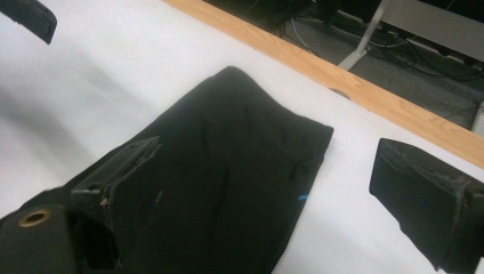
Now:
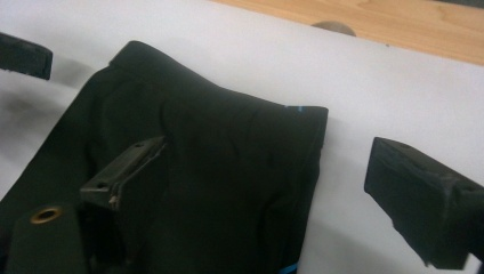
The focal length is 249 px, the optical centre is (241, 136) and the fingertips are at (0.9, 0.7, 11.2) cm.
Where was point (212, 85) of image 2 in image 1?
[275, 102]
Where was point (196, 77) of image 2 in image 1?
[266, 94]
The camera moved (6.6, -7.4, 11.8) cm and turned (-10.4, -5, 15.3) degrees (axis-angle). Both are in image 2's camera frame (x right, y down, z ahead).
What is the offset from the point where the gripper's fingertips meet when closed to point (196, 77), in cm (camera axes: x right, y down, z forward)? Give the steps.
In image 1: (266, 94)
Lens distortion: small
Without the rotation = (266, 94) rotated by (10.4, 5, -15.3) degrees = (271, 37)
Shift in x = 271 - 196 = 75 px
Pixels from centre = 271 - 241 = 30 px
Depth = (focal length * move right - pixels from centre * move ahead) / shift = (249 * 6.6 - 30 * 11.8) / 75 = (1643.4 - 354) / 75 = 1289.4 / 75 = 17.2 cm
Right of the camera = (x - centre x) * depth / focal length = (196 - 241) * 17.2 / 249 = -3.1 cm
Down from the camera = (y - centre y) * depth / focal length = (77 - 136) * 17.2 / 249 = -4.1 cm
From the fingertips = (right, down, depth) - fingertips = (-3.1, -4.1, 17.2) - (0.9, 0.7, 11.2) = (-4.0, -4.8, 6.0) cm
Between the fingers? no
